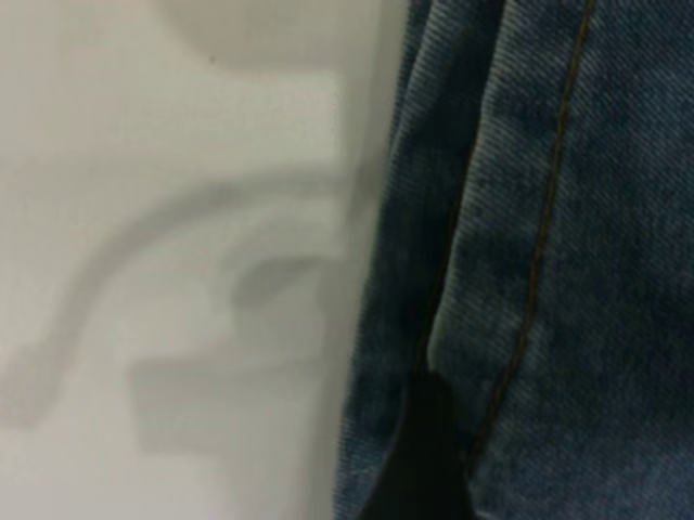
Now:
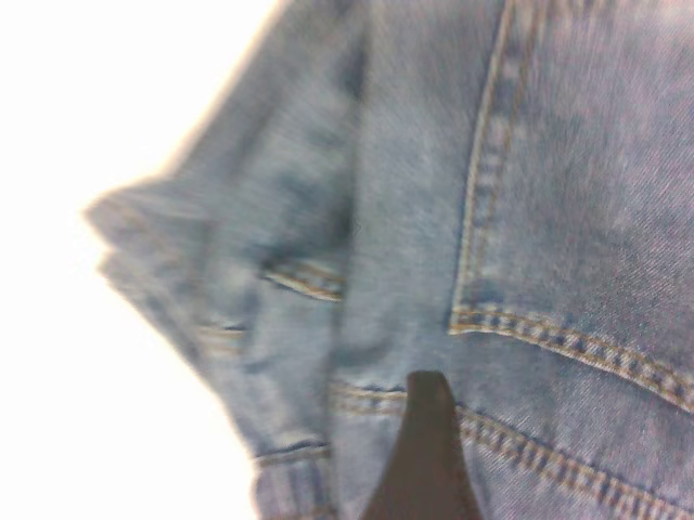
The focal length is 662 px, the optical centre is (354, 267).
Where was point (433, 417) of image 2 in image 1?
on the gripper
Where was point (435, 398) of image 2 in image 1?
on the gripper
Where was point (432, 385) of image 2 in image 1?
on the gripper
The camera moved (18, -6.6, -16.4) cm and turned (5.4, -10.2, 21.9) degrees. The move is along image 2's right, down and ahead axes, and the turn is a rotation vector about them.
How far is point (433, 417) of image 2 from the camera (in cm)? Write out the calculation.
Same point in image 1: it moves with the camera, so can't triangulate
Depth ≈ 10.6 cm
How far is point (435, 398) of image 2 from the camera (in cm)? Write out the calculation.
Same point in image 1: it moves with the camera, so can't triangulate
Depth ≈ 11.3 cm
